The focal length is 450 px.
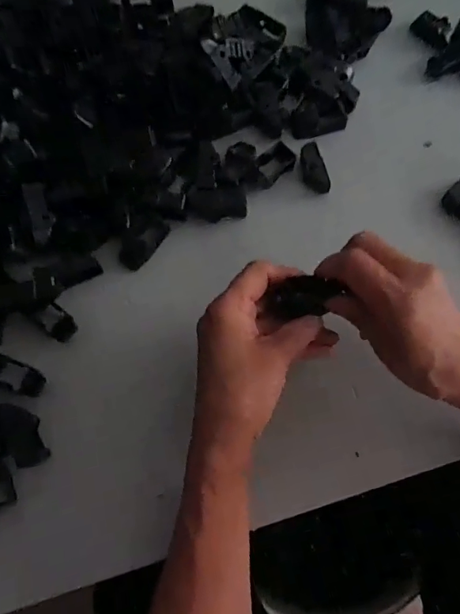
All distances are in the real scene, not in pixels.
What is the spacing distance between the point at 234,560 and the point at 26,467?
165mm

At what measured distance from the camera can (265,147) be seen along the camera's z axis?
0.404 m

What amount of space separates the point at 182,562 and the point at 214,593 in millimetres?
27

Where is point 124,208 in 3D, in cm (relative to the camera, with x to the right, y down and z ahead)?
(-8.6, -8.0, 38.0)

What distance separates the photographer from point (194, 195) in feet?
1.274

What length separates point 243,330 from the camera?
28.0 cm

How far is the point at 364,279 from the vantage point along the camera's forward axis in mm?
268

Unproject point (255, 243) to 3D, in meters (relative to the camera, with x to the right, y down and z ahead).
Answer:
(0.022, -0.052, 0.374)

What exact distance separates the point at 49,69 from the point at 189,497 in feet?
1.165

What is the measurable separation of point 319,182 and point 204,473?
260 millimetres

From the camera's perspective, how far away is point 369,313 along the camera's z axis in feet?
0.895

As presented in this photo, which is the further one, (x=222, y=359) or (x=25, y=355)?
(x=25, y=355)

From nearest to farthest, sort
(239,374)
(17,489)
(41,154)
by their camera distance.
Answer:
(239,374), (17,489), (41,154)

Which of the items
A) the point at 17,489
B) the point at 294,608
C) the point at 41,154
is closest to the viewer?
the point at 17,489

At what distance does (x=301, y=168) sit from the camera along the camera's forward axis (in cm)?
39.9

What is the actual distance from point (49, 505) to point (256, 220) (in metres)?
0.269

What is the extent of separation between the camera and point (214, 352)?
277 mm

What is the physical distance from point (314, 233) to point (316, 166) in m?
0.062

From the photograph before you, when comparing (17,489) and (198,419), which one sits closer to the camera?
(198,419)

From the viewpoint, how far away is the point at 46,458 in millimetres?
339

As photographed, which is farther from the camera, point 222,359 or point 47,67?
point 47,67

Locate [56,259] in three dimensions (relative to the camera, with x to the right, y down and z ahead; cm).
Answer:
(-13.6, -3.7, 36.7)

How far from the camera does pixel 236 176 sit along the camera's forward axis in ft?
1.292
